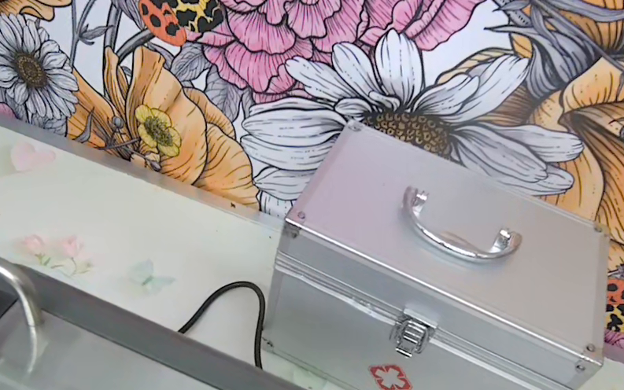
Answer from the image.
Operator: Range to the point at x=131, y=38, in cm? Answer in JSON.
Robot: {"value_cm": 60.2}
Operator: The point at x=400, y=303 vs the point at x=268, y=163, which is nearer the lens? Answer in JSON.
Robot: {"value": "point at x=400, y=303"}
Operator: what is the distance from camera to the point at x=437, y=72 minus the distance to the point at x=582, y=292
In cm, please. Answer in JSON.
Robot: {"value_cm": 11.0}
